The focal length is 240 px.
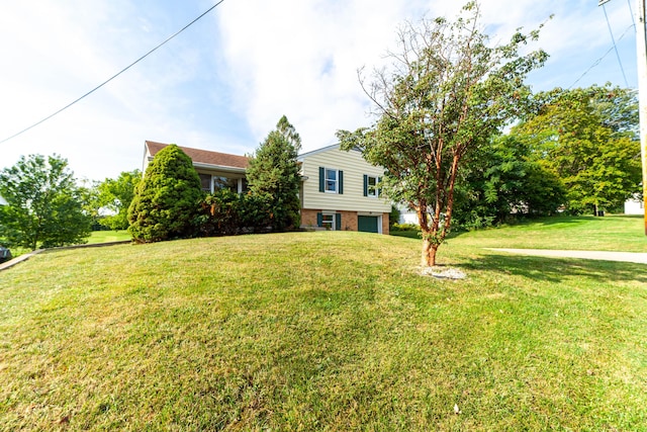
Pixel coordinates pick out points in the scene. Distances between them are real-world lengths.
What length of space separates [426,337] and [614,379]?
1645 mm

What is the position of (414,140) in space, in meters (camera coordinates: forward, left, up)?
(4.46, -1.70, 1.41)

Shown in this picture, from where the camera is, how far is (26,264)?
204 inches

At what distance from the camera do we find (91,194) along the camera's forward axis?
2238 cm

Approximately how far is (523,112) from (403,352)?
415 cm

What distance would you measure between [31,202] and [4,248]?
1.71m

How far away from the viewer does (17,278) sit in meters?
4.05

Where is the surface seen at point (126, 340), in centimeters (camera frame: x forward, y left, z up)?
(233, 191, -120)

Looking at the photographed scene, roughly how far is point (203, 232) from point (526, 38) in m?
10.4

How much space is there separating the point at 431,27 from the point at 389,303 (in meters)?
4.87

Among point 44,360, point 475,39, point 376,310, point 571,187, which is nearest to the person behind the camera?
point 44,360

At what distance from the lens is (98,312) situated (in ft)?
9.15

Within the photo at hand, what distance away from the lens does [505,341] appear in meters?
2.73

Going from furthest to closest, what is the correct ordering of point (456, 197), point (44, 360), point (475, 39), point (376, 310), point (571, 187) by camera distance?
point (571, 187) → point (456, 197) → point (475, 39) → point (376, 310) → point (44, 360)

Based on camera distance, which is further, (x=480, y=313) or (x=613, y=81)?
(x=613, y=81)

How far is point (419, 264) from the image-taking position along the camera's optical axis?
523 cm

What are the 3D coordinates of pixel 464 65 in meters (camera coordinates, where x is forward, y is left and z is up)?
(4.20, -2.46, 2.63)

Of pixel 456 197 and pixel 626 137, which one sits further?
pixel 626 137

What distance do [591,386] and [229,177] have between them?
47.2 feet

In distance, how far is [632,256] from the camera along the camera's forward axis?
7.20m

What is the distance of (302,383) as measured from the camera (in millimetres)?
2051

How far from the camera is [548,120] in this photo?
17.6m

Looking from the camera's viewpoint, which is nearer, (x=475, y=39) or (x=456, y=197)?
(x=475, y=39)
